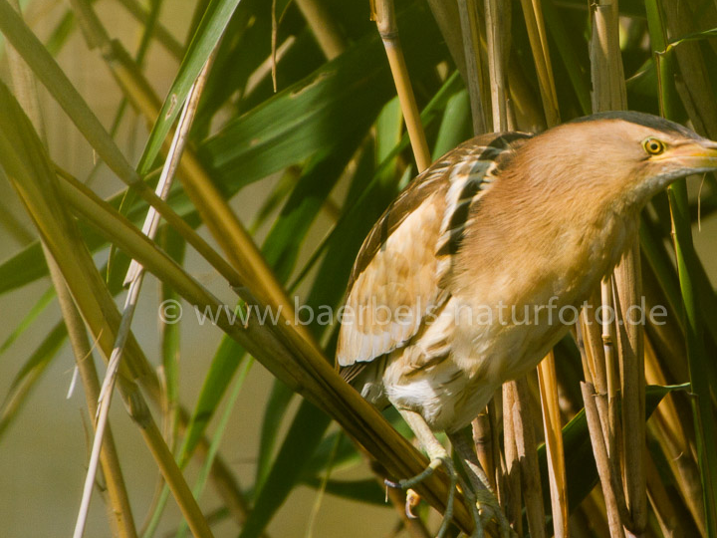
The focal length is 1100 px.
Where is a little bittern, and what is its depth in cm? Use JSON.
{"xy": [504, 271], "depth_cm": 42.5}
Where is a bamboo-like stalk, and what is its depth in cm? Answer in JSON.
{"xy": [556, 470], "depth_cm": 41.9}
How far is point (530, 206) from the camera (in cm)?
42.4
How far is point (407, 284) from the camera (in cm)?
46.4
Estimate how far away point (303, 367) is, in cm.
31.4
